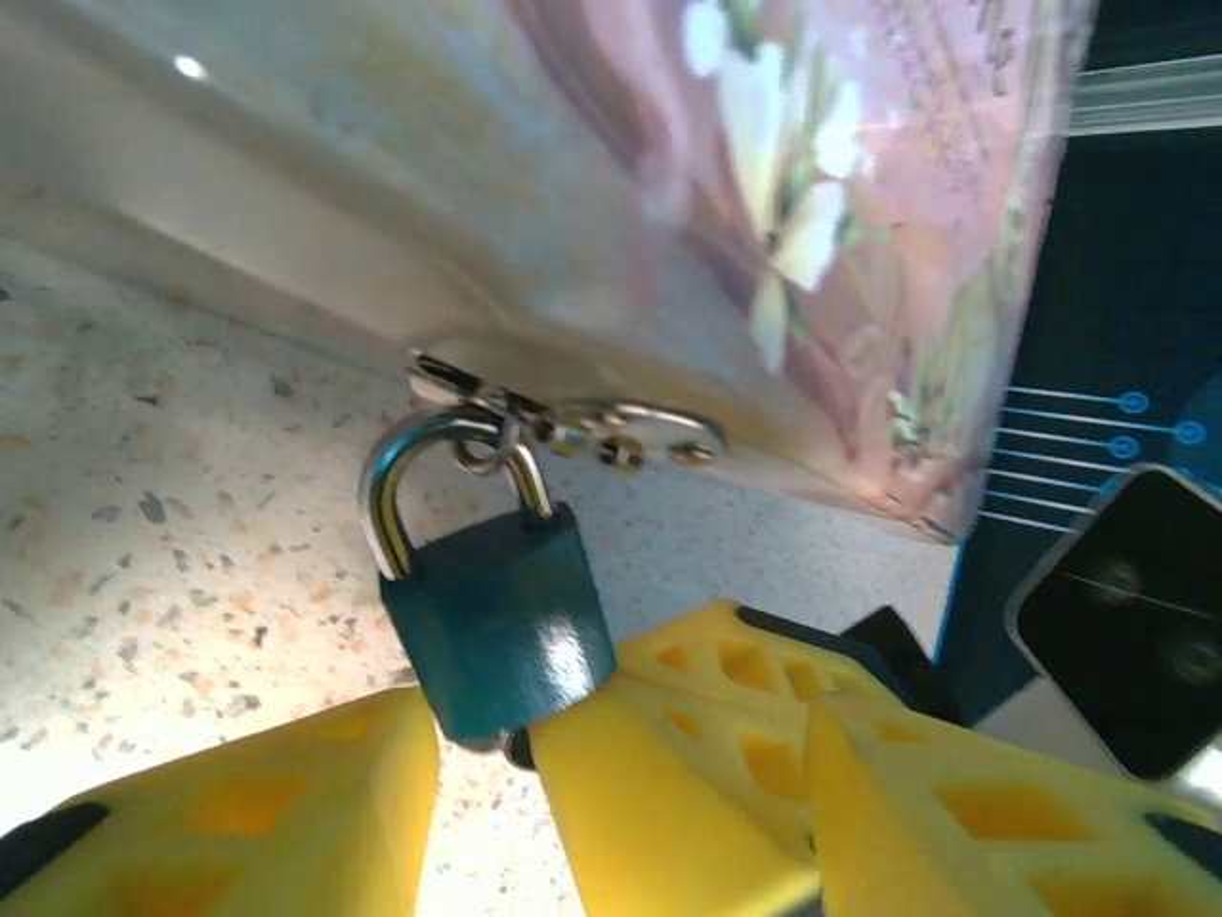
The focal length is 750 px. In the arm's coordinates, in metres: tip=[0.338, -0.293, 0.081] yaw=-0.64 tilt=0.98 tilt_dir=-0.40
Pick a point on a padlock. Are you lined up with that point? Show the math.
Padlock: pixel (501, 616)
Going straight down, the gripper lands at: (309, 591)
Offset right in the image ≈ -0.010 m (measured in the arm's xy plane; from this camera angle, the point appears right of the landing spot)
Offset up in the image ≈ 0.017 m (measured in the arm's xy plane; from this camera angle, the point appears below the landing spot)
Image right, in the arm's axes = (cos(yaw), sin(yaw)) = (cos(-0.64), sin(-0.64)) = (0.802, -0.597)
Image up, in the arm's axes = (-sin(yaw), cos(yaw)) = (0.597, 0.802)
Move = offset right · image right + offset up · image up = -0.010 · (0.802, -0.597) + 0.017 · (0.597, 0.802) = (0.002, 0.020) m
New position = tip + move = (0.338, -0.293) + (0.002, 0.020) = (0.340, -0.273) m
Length of the move = √(0.002² + 0.020²) = 0.02010 m
Lined up (within 0.02 m)? 0.02010 ≥ 0.02, so no
